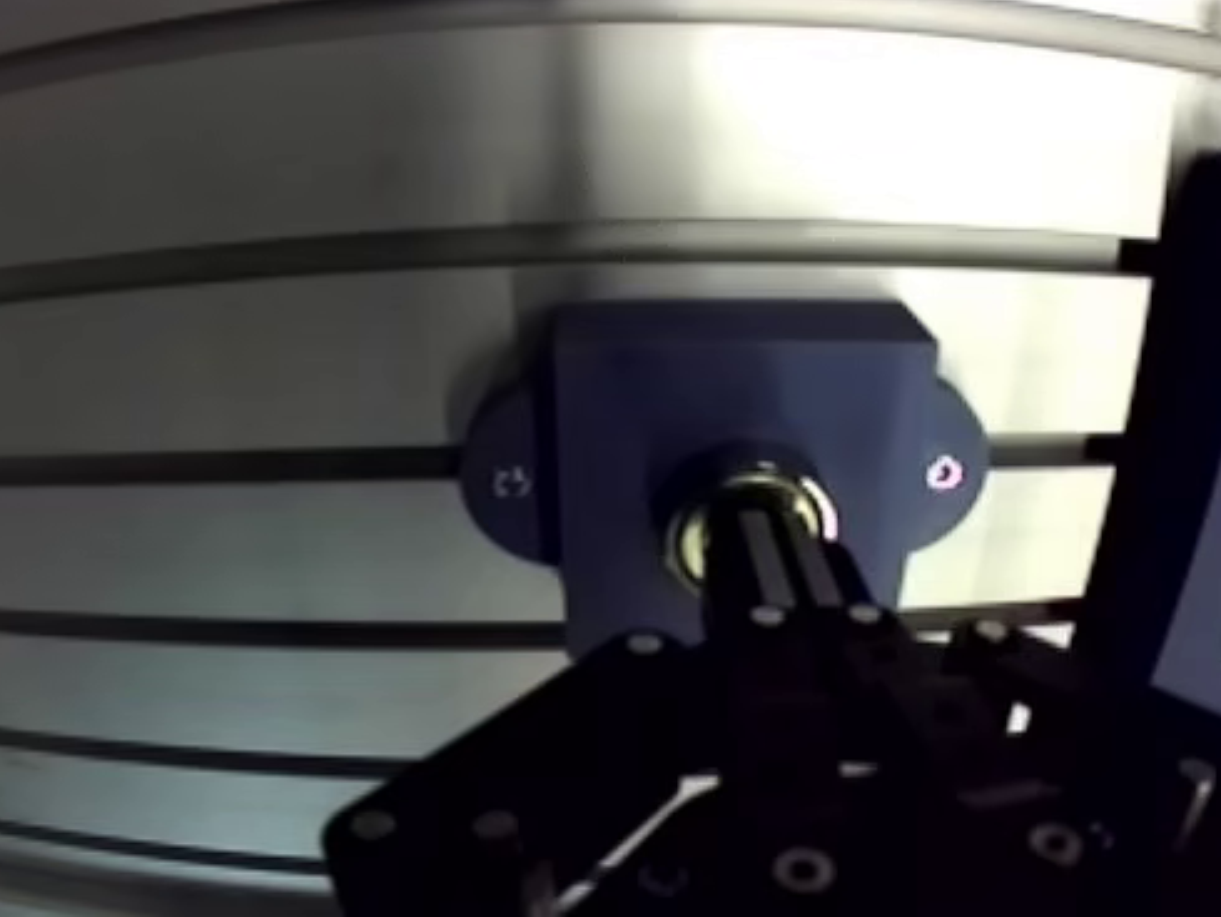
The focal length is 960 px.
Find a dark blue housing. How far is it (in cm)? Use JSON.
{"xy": [728, 404], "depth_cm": 18.3}
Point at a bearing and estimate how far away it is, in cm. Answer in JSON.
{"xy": [681, 541], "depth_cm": 18.6}
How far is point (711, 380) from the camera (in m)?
0.18
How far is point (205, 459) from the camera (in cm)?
22.1
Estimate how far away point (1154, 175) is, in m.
0.18
